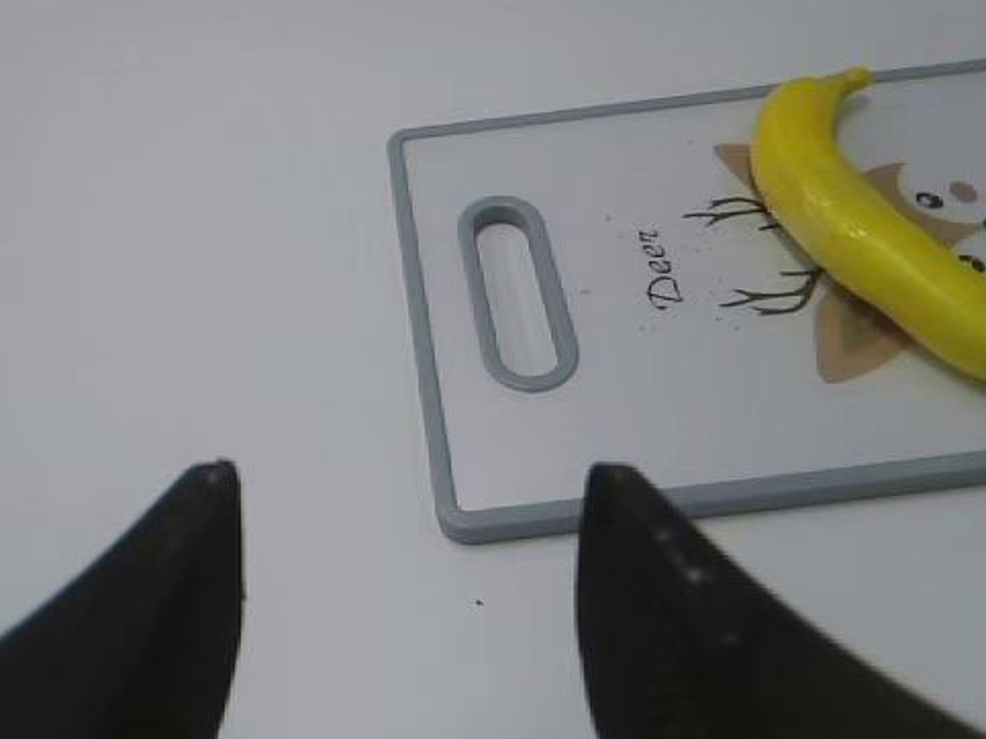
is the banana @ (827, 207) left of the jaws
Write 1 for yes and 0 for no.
0
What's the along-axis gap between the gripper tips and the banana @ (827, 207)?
30.5 cm
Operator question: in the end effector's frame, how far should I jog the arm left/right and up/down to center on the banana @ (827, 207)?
right by 17.8 cm and down by 4.9 cm
